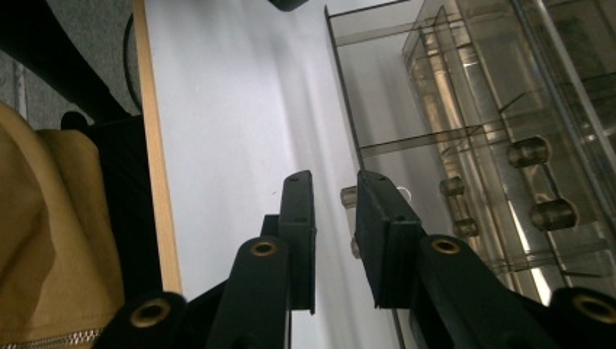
depth from camera for point 112,51
(A) 21.8 in
(B) 12.4 in
(C) 38.1 in
Answer: (C)
depth from camera for the white table near 234,109
(A) 23.4 in
(B) 8.7 in
(C) 14.3 in
Answer: (B)
depth from camera for the small knob near 349,197
(A) 3.1 in
(B) 6.0 in
Answer: (B)
depth from camera for point 392,277
(A) 6.2 in
(B) 3.1 in
Answer: (B)
depth from camera for point 249,183
(A) 13.8 in
(B) 8.3 in
Answer: (B)
depth from camera for point 340,234
(A) 7.9 in
(B) 2.0 in
(C) 4.0 in
Answer: (A)
Distance of point 536,272 from the lens?
(A) 10.7 in
(B) 41.9 in
(C) 21.1 in
(D) 5.4 in
Answer: (D)
